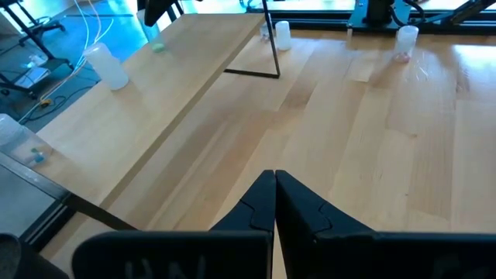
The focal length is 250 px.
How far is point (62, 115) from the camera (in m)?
0.365
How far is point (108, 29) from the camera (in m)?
3.466
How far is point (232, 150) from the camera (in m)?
0.451
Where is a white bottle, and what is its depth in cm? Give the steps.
Location: (105, 64)
Endpoints: (96, 73), (116, 58)
Size in pixels = sqrt((116 - 96)^2 + (73 - 58)^2) = 25 px
Real size: about 3.6 cm
Distance = focal length * real size / size in pixels = 250 * 3.6 / 25 = 36.0 cm
